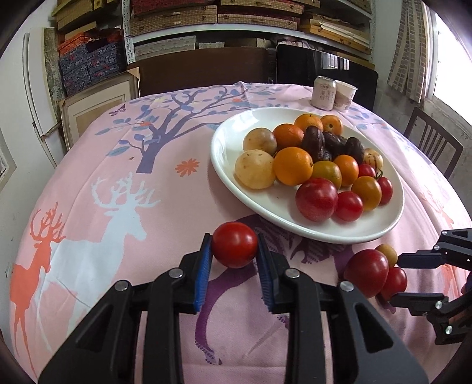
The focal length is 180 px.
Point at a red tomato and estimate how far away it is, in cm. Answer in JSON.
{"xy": [233, 240], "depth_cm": 10.6}
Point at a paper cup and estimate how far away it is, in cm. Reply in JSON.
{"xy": [345, 91], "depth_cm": 36.7}
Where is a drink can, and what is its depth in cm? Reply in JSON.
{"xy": [323, 95], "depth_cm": 38.4}
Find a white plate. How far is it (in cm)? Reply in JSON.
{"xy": [274, 203], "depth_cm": 17.4}
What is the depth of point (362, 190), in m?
0.151
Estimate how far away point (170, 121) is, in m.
0.329
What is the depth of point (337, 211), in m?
0.152
